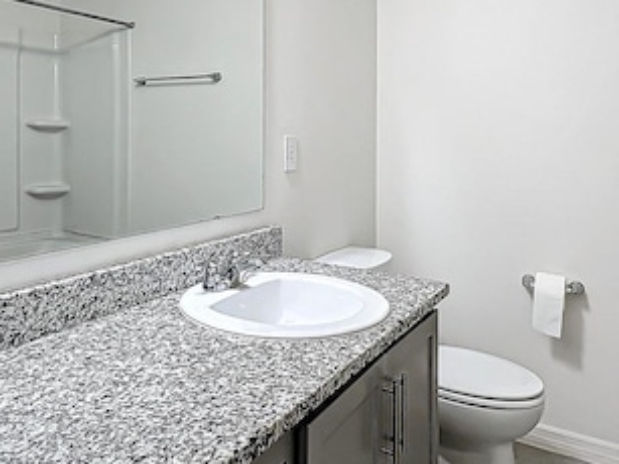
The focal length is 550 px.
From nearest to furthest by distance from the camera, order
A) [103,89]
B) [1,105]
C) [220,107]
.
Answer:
[1,105] → [103,89] → [220,107]

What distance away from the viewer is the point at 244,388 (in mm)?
863

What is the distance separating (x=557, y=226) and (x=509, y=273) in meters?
0.26

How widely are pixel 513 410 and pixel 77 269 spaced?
1.28 metres

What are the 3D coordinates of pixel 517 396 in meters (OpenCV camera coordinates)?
(0.58, 0.45, 1.77)

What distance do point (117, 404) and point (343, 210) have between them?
155 cm

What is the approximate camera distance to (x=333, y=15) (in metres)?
2.05

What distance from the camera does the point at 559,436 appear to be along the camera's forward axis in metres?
2.36

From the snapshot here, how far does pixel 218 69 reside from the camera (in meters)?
1.49

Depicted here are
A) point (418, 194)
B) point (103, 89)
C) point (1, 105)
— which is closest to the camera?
point (1, 105)

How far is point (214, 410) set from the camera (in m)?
0.79

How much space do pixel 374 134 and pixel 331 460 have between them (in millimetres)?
1736

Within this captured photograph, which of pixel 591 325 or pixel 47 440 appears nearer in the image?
pixel 47 440

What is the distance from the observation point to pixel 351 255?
2155 millimetres

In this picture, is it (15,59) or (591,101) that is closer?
(15,59)

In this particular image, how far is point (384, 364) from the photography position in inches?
45.2

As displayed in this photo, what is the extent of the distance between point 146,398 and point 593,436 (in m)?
2.01

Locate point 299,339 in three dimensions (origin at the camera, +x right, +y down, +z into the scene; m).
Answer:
(-0.03, 0.19, 1.06)

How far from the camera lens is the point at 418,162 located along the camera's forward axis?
2.44 meters

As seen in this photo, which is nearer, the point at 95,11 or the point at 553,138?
the point at 95,11

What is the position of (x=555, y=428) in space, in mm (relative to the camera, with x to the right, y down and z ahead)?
(902, 707, 2360)

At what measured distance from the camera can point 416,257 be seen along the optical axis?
8.27 feet

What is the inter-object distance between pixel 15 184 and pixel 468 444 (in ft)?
5.05
